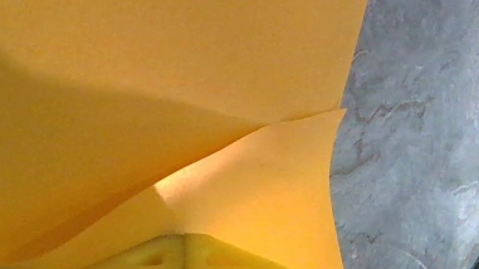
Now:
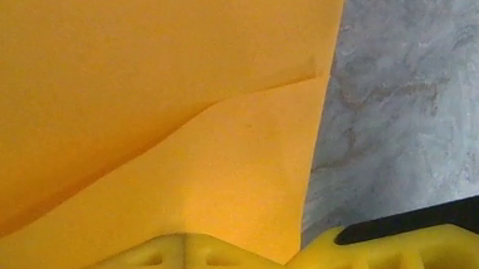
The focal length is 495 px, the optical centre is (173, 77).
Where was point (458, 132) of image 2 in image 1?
[437, 145]
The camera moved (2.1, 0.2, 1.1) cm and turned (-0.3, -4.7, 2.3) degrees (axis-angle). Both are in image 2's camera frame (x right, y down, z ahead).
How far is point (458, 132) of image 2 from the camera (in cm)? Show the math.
In image 1: (437, 145)
Lens distortion: small
With the camera's turn undone = (437, 145) rotated by (0.3, 4.7, -2.3) degrees = (494, 134)
Parallax in x = 494 - 458 = 36 px
Pixels from centre = 494 - 173 = 321 px
Depth = (focal length * move right - pixels from centre * move ahead) / parallax = (495 * 2.1 - 321 * 1.1) / 36 = (1039.5 - 353.1) / 36 = 686.4 / 36 = 19.1 cm
